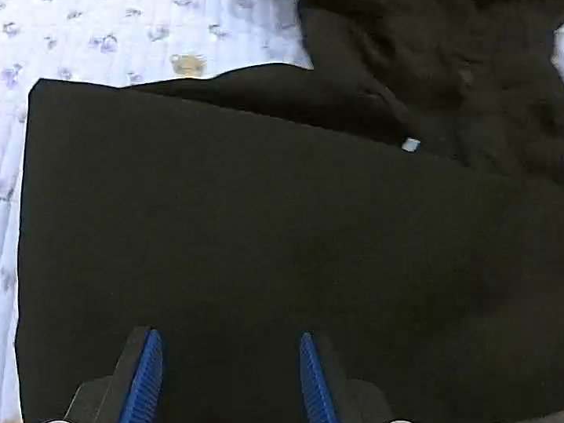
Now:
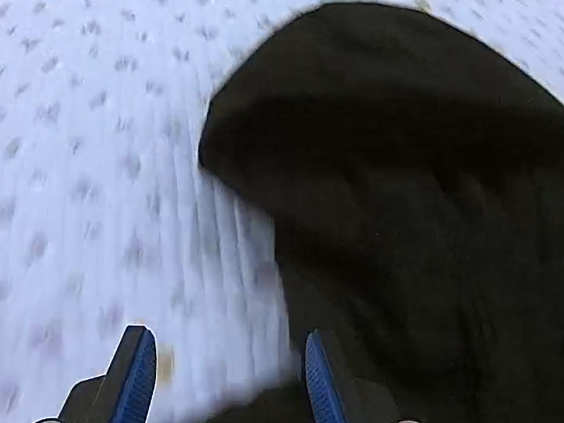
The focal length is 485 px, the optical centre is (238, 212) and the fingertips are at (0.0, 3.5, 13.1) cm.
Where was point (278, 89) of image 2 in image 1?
out of view
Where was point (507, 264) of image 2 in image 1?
[490, 55]
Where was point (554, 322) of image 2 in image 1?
[530, 97]
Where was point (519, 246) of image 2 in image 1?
[503, 48]
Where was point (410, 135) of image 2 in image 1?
out of view
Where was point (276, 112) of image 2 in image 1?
out of view
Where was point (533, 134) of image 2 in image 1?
out of view
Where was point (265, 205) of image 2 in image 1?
out of view
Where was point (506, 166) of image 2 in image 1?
out of view
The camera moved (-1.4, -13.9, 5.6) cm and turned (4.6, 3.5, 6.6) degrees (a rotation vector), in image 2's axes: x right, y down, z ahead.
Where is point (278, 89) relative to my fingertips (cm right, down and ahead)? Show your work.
Same point in image 1: out of view, so can't triangulate
Estimated depth ≈ 25.5 cm
Right of the camera ≈ 2.2 cm
Down from the camera ≈ -6.6 cm
Offset = (right, down, depth) − fingertips = (2.2, -6.6, 25.5) − (0.0, 3.5, 13.1) = (2.2, -10.1, 12.4) cm
Between the fingers? no
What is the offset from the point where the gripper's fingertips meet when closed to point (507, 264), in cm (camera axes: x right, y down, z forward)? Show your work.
Same point in image 1: (490, 55)
Lens distortion: too large to triangulate
Estimated depth ≈ 27.3 cm
Right of the camera ≈ 17.1 cm
Down from the camera ≈ 3.3 cm
Offset = (right, down, depth) − fingertips = (17.1, 3.3, 27.3) − (0.0, 3.5, 13.1) = (17.1, -0.2, 14.2) cm
Between the fingers? no
